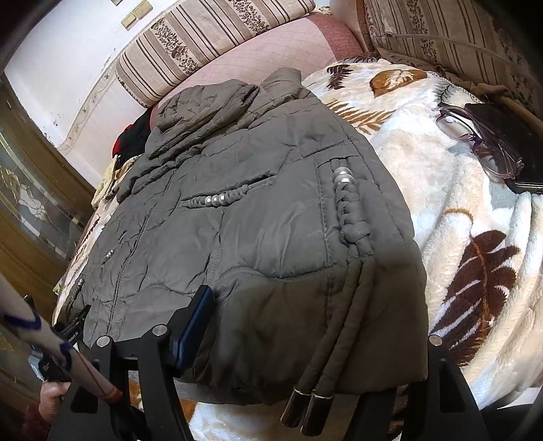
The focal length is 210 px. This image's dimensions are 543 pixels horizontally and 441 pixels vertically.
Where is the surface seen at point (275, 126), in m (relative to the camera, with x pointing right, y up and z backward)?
(0.007, 0.116, -0.204)

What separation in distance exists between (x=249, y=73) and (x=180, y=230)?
56.7 centimetres

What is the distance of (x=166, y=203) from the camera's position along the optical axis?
0.829 ft

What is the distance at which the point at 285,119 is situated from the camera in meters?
0.201

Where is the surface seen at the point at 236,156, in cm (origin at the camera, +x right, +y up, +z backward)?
(-3.6, 8.6, -21.9)

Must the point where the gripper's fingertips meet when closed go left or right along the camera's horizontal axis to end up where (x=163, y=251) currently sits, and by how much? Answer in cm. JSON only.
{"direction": "left", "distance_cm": 10.0}

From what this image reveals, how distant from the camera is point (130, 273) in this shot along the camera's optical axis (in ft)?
0.609

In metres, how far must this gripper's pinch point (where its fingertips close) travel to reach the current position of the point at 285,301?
0.046

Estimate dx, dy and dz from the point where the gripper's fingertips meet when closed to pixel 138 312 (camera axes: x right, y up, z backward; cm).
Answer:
(-11.1, -3.0, -1.4)

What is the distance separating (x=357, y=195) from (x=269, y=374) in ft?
0.303

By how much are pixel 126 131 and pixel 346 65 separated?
1046 millimetres

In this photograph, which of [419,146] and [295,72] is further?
[295,72]

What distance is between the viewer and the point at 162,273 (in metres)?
0.161

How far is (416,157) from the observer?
133 millimetres

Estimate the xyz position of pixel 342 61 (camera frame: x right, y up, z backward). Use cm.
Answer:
(20.6, 47.9, -40.3)

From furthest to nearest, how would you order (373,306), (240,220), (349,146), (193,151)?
(193,151), (240,220), (349,146), (373,306)

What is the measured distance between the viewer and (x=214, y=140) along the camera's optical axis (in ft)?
1.007

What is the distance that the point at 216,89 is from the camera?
1.152 feet

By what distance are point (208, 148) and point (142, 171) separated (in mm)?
191

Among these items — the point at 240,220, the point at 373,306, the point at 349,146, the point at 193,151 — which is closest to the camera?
the point at 373,306

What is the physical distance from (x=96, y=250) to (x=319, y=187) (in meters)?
0.466

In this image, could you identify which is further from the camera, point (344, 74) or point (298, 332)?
point (344, 74)

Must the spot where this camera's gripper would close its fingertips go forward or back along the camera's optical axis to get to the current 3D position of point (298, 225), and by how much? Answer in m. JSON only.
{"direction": "back", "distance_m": 0.028}

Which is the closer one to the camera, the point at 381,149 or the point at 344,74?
the point at 381,149

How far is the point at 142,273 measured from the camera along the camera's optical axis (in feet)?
0.574

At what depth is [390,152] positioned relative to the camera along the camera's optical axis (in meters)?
0.143

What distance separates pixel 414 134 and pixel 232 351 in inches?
9.05
